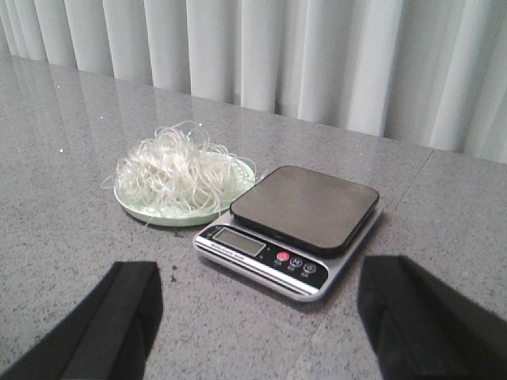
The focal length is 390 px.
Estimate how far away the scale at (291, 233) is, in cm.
43.3
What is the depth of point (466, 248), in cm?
43.6
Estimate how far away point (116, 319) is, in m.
0.082
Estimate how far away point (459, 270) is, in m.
0.404
